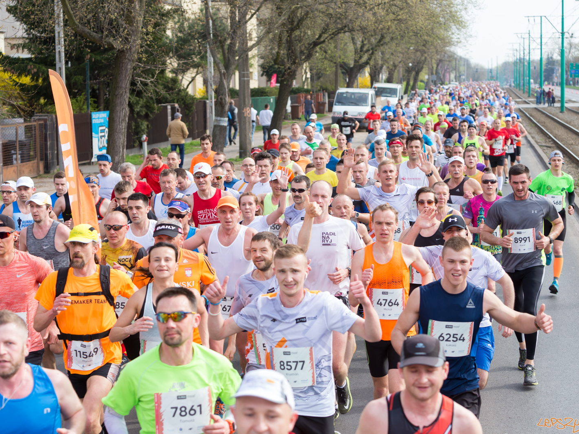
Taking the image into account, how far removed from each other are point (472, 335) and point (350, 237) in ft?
7.35

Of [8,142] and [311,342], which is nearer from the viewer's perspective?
[311,342]

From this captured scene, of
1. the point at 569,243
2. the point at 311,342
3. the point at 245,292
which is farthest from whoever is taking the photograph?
the point at 569,243

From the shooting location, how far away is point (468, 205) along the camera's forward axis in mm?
8676

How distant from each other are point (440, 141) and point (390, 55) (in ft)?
130

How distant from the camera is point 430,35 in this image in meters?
42.4

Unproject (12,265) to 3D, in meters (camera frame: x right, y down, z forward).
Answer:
(-2.27, 0.40, 5.93)

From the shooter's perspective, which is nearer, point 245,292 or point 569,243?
point 245,292

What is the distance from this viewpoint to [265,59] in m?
50.1

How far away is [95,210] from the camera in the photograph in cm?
861

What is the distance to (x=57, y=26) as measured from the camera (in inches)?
714

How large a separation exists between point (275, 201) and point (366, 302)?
485cm

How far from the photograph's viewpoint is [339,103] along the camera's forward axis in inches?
1591

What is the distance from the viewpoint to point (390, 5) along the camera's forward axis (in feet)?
86.8

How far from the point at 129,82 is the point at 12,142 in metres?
4.68

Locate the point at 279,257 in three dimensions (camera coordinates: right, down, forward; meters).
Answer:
(-0.06, 0.25, 4.43)

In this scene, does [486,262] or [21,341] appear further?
[486,262]

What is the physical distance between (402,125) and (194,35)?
15628mm

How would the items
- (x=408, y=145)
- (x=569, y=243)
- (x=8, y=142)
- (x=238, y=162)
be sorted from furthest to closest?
(x=238, y=162) → (x=8, y=142) → (x=569, y=243) → (x=408, y=145)

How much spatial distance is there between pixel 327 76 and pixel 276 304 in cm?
7668

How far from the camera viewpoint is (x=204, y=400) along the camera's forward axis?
3733mm

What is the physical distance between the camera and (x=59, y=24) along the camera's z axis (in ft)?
59.9

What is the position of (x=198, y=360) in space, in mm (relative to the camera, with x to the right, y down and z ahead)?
(-476, 756, 3790)
